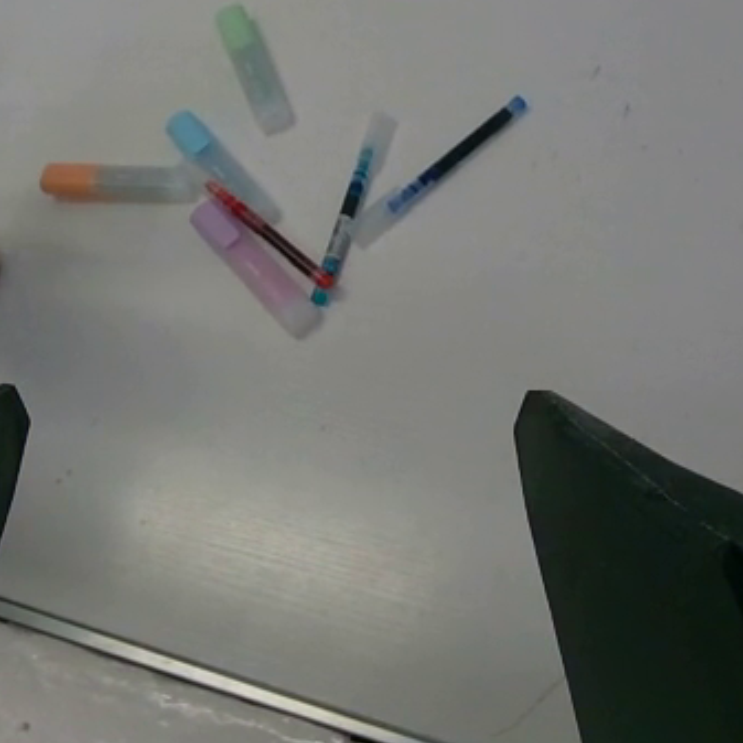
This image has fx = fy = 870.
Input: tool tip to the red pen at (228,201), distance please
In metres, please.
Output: roughly 0.421 m
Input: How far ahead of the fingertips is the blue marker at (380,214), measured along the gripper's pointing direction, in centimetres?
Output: I'd say 30.5 cm.
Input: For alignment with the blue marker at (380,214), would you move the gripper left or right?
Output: Right, as far as I can tell.
